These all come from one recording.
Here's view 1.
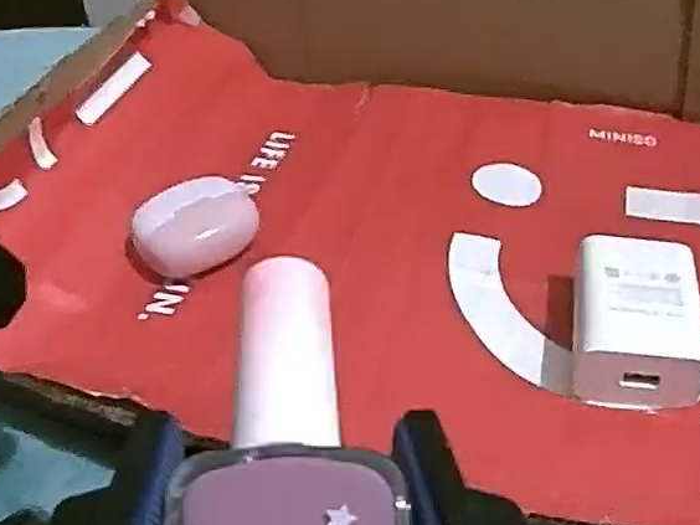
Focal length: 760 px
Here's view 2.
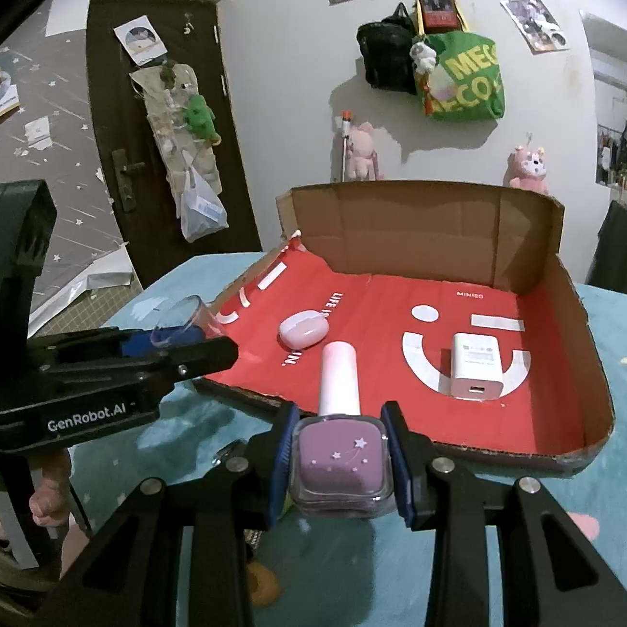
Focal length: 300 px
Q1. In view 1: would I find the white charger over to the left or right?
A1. right

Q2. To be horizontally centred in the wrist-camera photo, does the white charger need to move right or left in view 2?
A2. left

